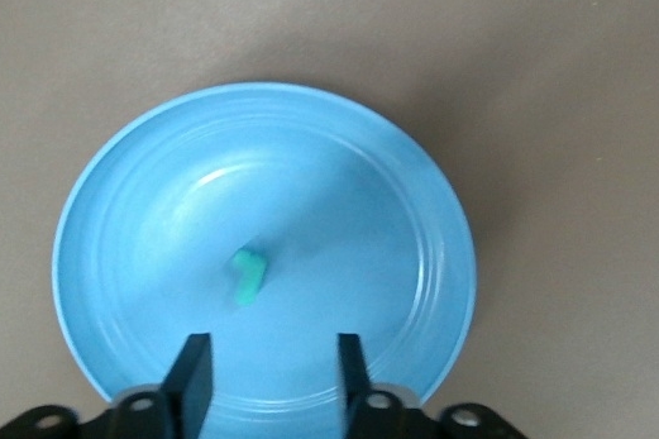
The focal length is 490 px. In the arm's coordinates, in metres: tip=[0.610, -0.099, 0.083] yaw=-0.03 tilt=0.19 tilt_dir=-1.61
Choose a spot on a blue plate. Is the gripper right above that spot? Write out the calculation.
Blue plate: pixel (137, 209)
Where the gripper would land: (283, 254)
Gap right in the picture: about -0.069 m
Gap up in the picture: about 0.027 m
Picture right, in the arm's axes = (cos(yaw), sin(yaw)) = (cos(-0.03), sin(-0.03)) = (1.000, -0.030)
Picture up, in the arm's axes = (-sin(yaw), cos(yaw)) = (0.030, 1.000)
Move = gap right * picture right + gap up * picture up = -0.069 * (1.000, -0.030) + 0.027 * (0.030, 1.000) = (-0.068, 0.029) m
New position = tip + move = (0.610, -0.099) + (-0.068, 0.029) = (0.542, -0.070) m
Length of the move = sqrt((-0.068)^2 + 0.029^2) = 0.074 m
Lined up (within 0.02 m)? 0.074 >= 0.02, so no
